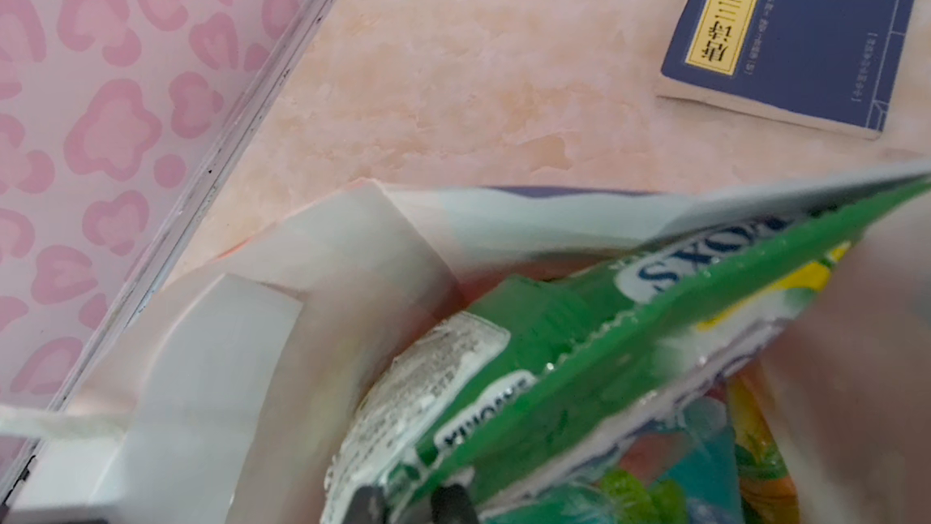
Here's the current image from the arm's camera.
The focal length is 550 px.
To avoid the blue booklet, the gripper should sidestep left.
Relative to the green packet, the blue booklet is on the right in the image.
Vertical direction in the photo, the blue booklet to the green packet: down.
